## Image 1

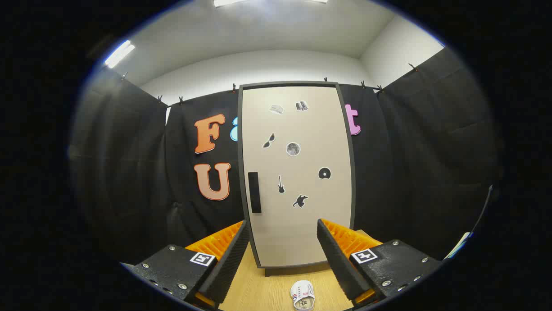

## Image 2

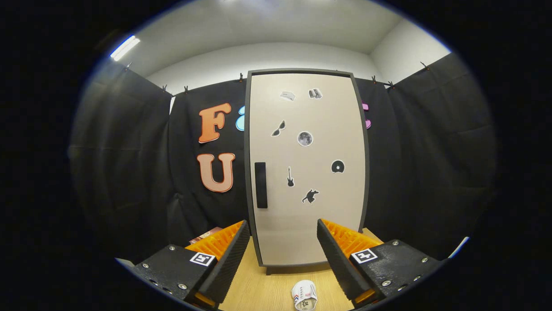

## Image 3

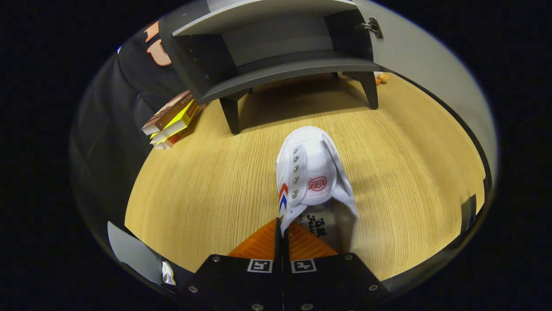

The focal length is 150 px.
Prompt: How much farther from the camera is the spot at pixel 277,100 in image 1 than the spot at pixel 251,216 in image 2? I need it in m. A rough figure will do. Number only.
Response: 0.07

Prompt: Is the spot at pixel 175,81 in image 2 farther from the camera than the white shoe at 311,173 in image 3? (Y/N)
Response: Y

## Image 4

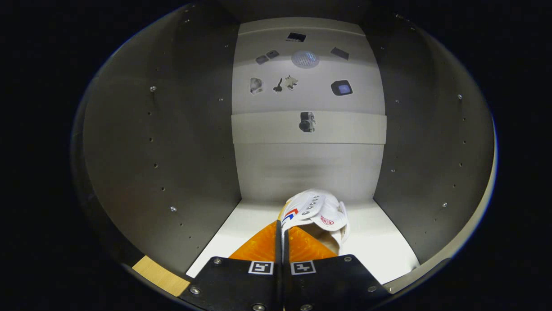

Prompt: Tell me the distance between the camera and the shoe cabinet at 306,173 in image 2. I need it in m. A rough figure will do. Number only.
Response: 0.40

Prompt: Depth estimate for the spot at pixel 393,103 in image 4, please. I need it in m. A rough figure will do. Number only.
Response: 0.22

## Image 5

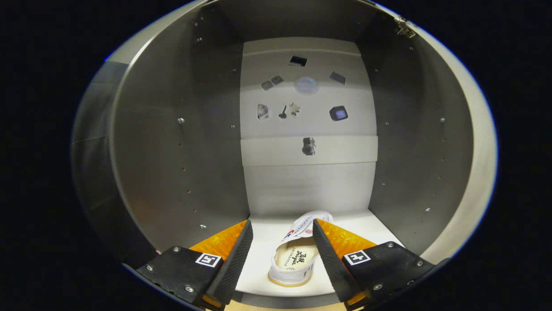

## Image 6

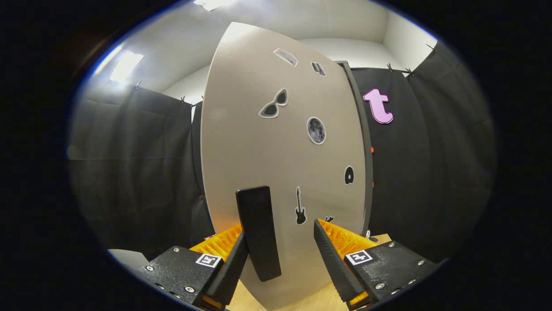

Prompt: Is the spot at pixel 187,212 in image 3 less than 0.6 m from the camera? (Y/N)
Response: Y

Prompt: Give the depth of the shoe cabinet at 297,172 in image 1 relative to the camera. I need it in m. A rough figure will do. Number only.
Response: 0.45

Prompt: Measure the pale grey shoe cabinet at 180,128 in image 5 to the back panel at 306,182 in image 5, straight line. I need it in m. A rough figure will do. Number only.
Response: 0.30

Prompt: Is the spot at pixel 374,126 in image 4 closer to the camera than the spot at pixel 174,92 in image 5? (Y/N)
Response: N

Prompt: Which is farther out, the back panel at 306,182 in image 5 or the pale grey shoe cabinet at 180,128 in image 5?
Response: back panel

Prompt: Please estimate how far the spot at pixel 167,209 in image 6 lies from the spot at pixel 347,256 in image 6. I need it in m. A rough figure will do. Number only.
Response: 1.24

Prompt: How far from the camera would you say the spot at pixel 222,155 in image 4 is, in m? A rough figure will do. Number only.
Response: 0.28

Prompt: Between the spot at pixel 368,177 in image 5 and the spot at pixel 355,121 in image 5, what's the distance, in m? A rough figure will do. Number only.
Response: 0.17

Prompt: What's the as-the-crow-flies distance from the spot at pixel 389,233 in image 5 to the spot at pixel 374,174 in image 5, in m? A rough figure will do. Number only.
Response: 0.18

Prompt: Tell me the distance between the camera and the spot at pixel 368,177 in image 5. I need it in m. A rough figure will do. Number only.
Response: 0.33

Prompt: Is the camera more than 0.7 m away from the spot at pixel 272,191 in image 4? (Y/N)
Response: N

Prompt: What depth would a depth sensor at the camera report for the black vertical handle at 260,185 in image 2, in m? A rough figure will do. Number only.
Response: 0.40

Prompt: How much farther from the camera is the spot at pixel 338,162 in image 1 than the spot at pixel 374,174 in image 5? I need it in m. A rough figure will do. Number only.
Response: 0.12

